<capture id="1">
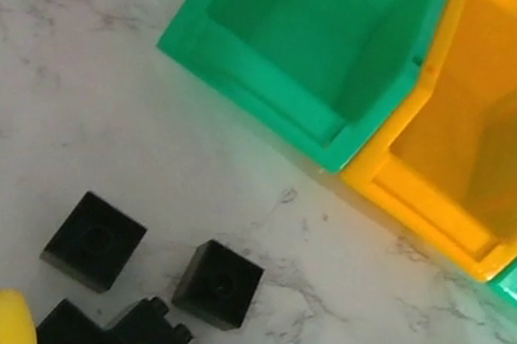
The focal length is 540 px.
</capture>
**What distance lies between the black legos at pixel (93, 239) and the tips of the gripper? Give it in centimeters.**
Approximately 16.7 cm.

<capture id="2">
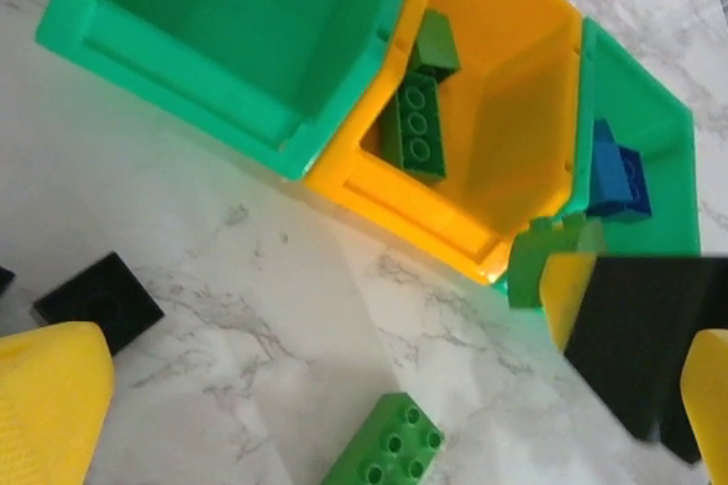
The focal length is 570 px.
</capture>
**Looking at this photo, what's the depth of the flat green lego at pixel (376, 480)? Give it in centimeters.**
Approximately 24.6 cm.

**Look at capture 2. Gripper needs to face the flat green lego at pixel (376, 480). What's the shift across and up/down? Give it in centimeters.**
Left: 0.9 cm / down: 16.2 cm.

